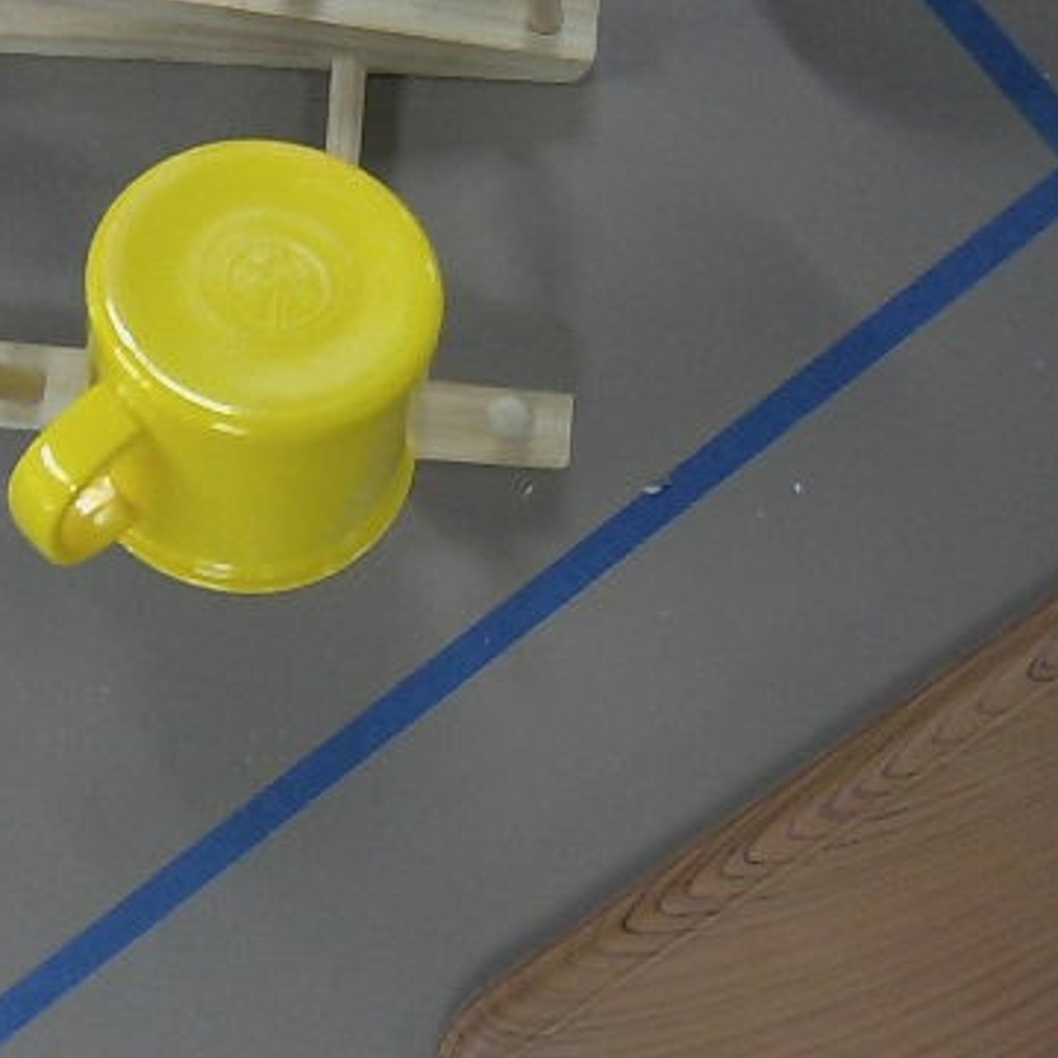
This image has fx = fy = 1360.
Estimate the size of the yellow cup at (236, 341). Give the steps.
Real size ≈ 9.3 cm
Edges: (192, 581), (273, 142)
Size in the image = √((273 - 192)² + (581 - 142)²) = 446 px
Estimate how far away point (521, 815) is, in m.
0.344
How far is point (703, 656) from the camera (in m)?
0.342
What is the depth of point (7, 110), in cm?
36.4
